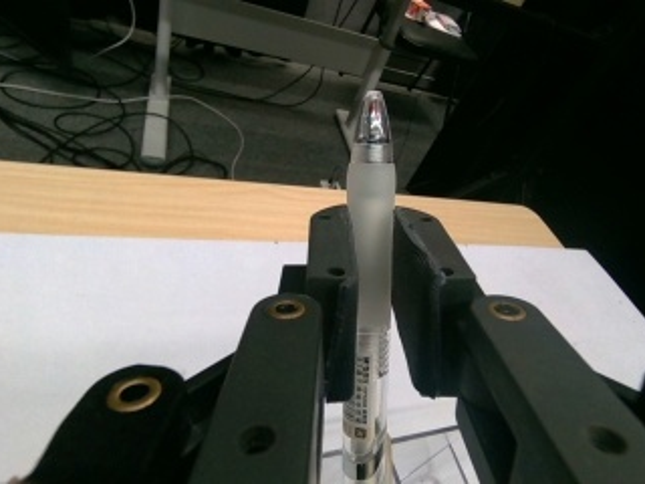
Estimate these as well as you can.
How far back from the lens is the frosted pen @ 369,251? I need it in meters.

0.10 m.

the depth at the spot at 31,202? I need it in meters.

0.34 m.

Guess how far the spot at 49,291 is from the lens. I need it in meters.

0.28 m.

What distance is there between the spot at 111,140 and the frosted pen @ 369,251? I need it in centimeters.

143 cm.

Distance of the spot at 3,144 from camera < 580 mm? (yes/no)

No.

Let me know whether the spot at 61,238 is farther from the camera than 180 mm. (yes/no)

Yes.

